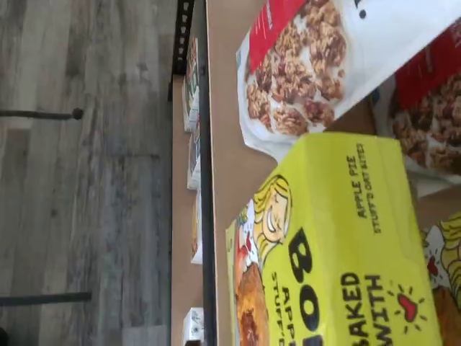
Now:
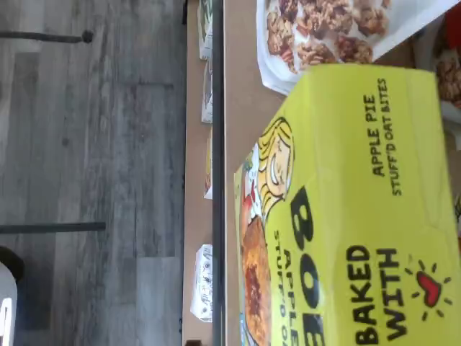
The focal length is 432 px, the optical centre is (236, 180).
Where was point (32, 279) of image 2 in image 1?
out of view
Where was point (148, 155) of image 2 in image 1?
[135, 223]
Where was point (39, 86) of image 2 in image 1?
[30, 160]
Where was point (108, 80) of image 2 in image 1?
[97, 153]
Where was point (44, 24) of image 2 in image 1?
[36, 103]
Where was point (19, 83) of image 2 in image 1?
[10, 158]
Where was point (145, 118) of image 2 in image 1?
[132, 187]
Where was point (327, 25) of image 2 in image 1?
[296, 93]
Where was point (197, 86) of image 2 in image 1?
[183, 156]
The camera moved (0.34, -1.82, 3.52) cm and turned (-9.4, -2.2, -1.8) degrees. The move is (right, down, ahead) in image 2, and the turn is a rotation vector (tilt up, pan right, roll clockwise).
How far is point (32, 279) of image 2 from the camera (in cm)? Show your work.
Match in image 1: out of view, so can't triangulate
Estimated depth ≈ 92.9 cm
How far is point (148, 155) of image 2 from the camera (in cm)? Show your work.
Match in image 1: (135, 223)
Lens distortion: small
Without the rotation = (135, 223) rotated by (9.4, 2.2, 1.8) degrees = (152, 149)
Disparity in y = 149 - 155 = -6 px, too small to triangulate
Estimated depth ≈ 103.6 cm
